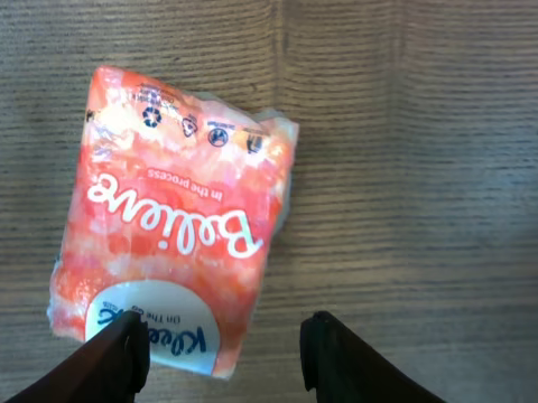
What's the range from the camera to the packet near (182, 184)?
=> 8.9cm.
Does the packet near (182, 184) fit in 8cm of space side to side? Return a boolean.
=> True
